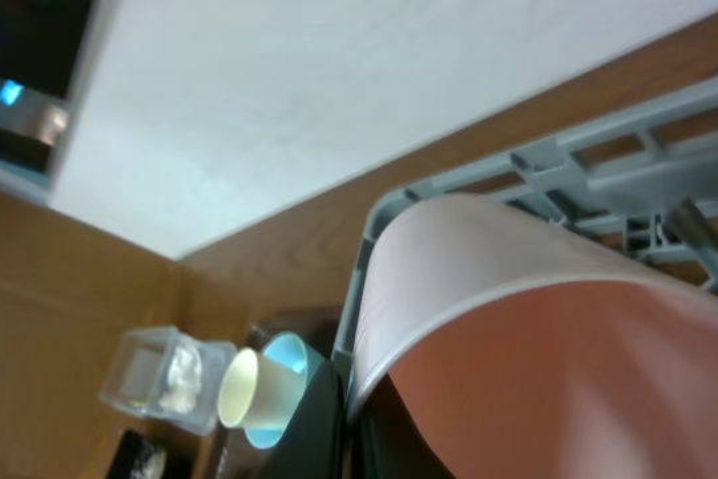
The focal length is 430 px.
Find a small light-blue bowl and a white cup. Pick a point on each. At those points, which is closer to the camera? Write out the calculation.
Small light-blue bowl: pixel (287, 351), depth ≈ 48.4 cm
White cup: pixel (261, 390), depth ≈ 41.7 cm
Compare the depths: 41.7 < 48.4
Closer to the camera: white cup
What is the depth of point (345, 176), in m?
0.641
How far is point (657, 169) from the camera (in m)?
0.240
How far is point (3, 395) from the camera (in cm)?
99.5
